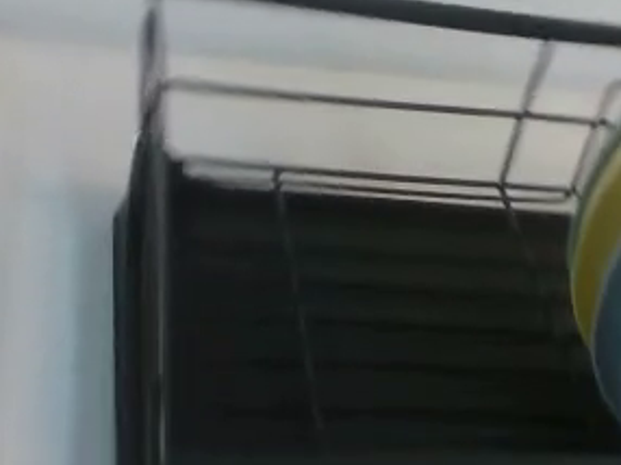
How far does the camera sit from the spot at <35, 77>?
About 776mm
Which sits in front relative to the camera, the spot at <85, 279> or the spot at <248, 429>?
The spot at <248, 429>
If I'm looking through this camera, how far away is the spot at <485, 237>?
About 690mm
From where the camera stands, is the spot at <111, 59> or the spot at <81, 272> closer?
The spot at <81, 272>
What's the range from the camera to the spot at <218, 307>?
About 628mm
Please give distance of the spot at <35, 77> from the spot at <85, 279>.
About 172mm
